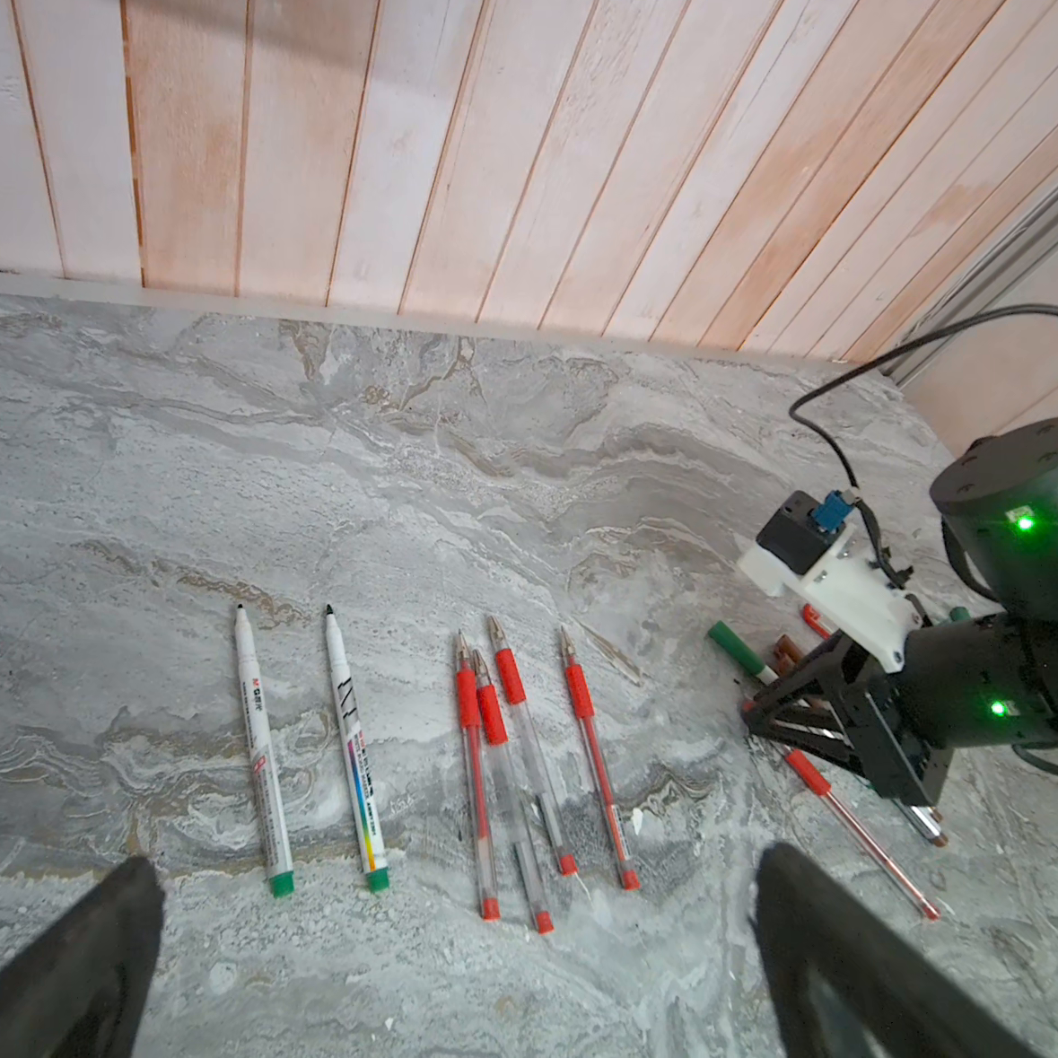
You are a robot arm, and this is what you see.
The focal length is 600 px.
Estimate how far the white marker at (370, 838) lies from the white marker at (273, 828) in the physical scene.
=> Around 1.7 inches.
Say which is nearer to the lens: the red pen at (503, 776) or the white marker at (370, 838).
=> The white marker.
